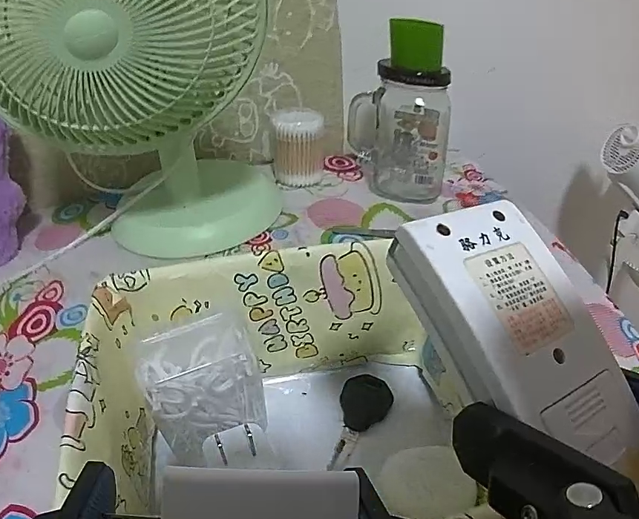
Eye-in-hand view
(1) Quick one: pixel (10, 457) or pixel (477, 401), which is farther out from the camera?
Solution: pixel (10, 457)
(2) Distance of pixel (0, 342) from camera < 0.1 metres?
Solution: no
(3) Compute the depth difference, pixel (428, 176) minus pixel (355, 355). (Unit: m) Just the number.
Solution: 0.183
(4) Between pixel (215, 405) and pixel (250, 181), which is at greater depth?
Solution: pixel (250, 181)
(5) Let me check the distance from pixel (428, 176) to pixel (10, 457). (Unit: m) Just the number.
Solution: 0.438
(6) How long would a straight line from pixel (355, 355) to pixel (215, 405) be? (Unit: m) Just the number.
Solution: 0.097
